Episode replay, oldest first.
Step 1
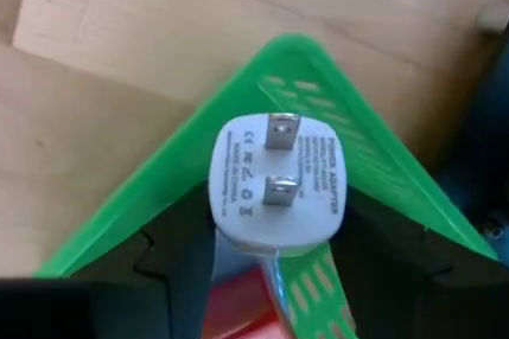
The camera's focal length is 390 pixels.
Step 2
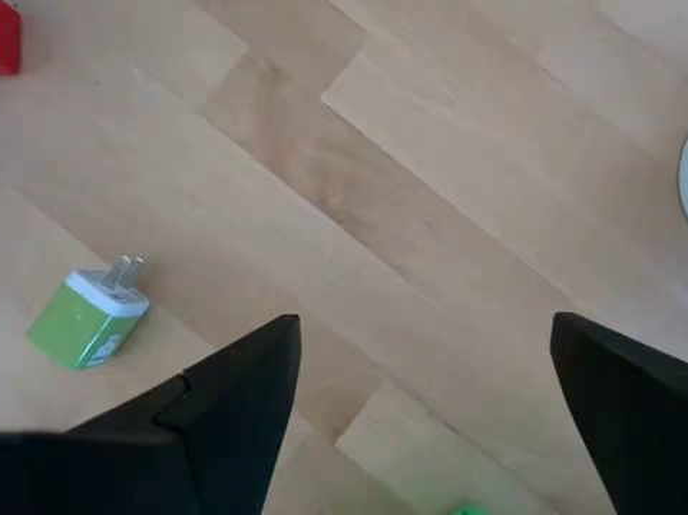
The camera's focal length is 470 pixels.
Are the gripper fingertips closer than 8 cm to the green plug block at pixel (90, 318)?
No.
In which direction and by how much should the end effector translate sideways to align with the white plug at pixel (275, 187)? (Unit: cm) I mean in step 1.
Left: 0.3 cm.
